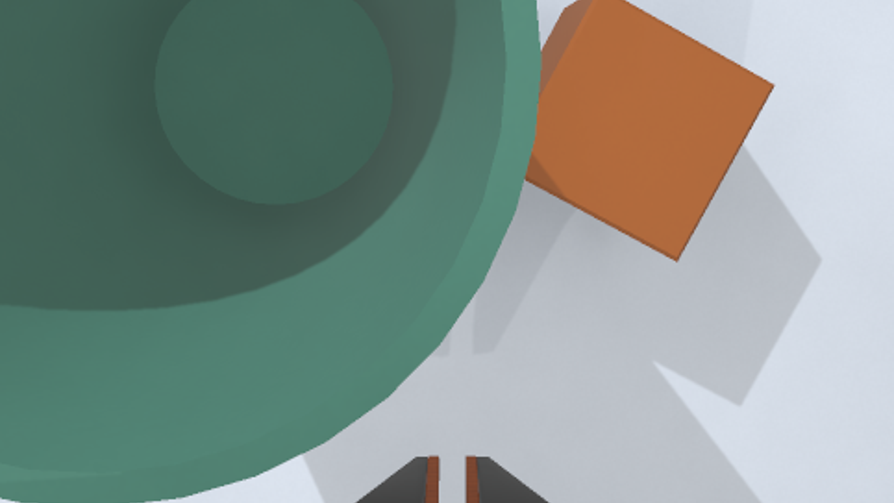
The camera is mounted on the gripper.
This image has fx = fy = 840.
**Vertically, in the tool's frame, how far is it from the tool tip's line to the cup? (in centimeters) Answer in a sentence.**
The gripper-frame vertical offset from the gripper line to the cup comes out to 7.0 centimetres up.

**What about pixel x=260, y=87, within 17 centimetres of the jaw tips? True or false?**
True.

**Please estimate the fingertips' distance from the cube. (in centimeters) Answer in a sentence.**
From the fingertips, the distance to the cube comes to 7.3 centimetres.

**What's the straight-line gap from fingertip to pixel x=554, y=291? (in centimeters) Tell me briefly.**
Straight-line range from the fingertips to pixel x=554, y=291: 4.2 centimetres.

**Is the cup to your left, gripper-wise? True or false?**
True.

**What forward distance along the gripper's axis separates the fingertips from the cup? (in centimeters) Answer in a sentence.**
Only counting the approach direction, the cup is forward of the fingertip plane by 1.4 centimetres.

